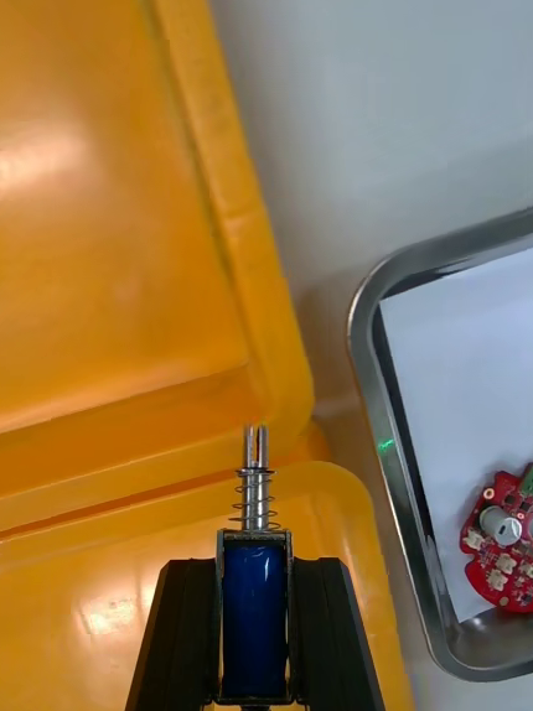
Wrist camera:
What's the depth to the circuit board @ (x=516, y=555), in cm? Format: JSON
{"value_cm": 28.2}
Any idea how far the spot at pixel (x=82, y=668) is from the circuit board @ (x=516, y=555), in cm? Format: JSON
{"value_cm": 26.6}
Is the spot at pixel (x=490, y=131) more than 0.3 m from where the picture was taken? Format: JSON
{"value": false}
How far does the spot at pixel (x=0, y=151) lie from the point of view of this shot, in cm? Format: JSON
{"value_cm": 21.5}
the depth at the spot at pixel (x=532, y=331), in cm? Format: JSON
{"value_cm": 25.7}
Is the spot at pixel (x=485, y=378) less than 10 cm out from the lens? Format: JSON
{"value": false}
